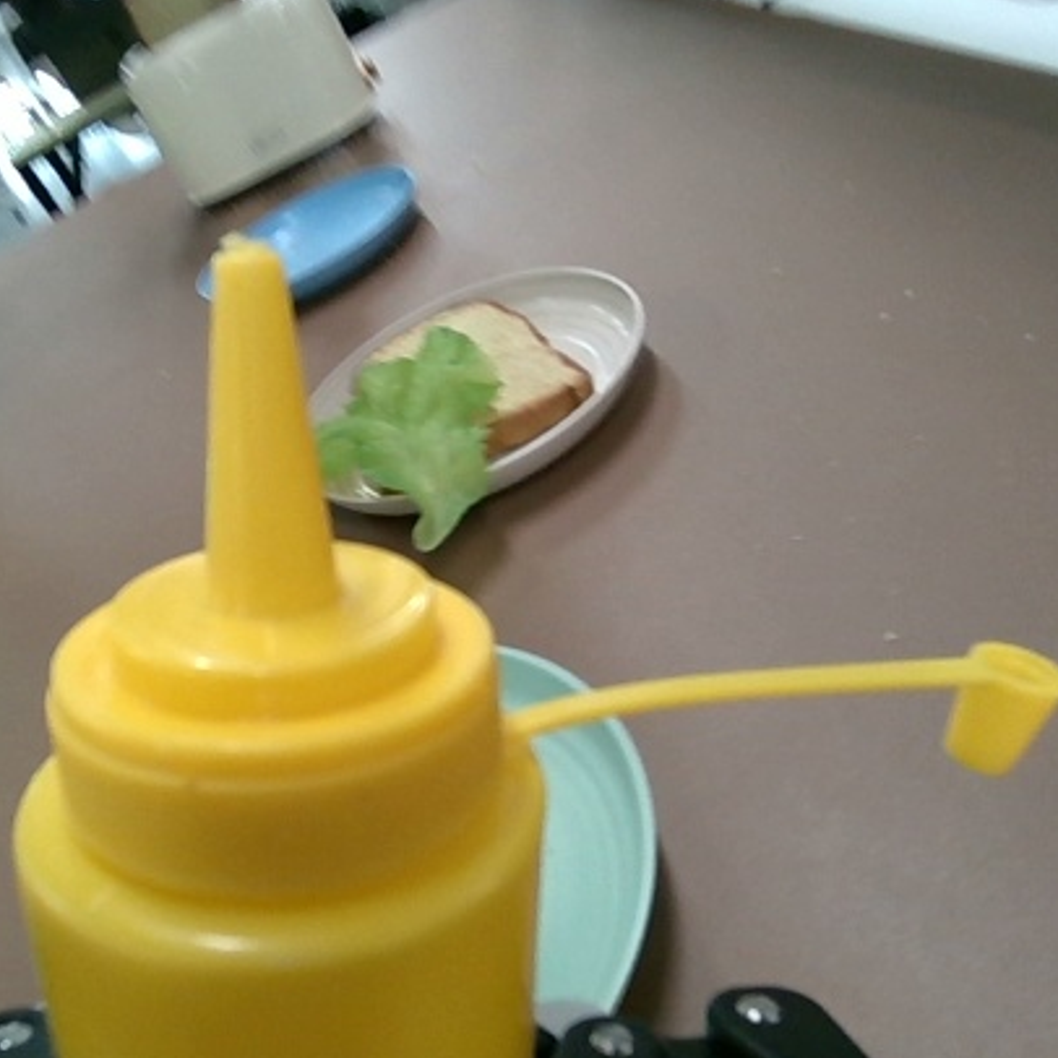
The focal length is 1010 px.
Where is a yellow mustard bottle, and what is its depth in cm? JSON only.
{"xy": [280, 822], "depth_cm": 7.1}
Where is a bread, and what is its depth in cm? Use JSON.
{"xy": [545, 386], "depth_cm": 49.0}
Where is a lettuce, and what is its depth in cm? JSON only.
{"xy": [407, 433], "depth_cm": 46.8}
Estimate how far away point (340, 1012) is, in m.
0.07
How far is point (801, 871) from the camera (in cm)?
28.2
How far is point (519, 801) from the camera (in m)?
0.08
